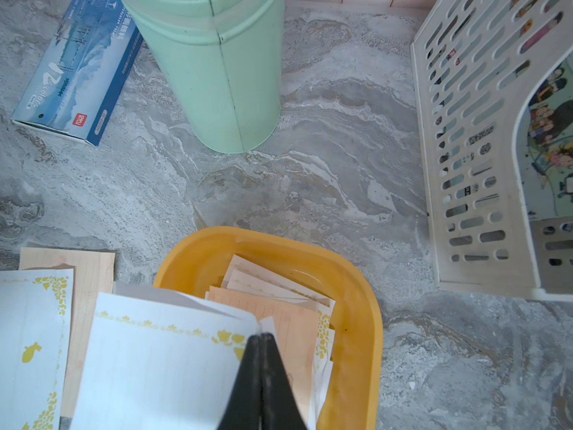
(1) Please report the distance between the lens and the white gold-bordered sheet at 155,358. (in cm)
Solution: 10.3 centimetres
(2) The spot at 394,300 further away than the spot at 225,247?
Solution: Yep
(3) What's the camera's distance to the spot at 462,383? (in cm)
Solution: 22.7 centimetres
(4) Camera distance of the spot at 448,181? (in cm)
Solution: 23.8 centimetres
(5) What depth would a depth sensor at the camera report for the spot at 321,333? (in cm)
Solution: 21.8 centimetres
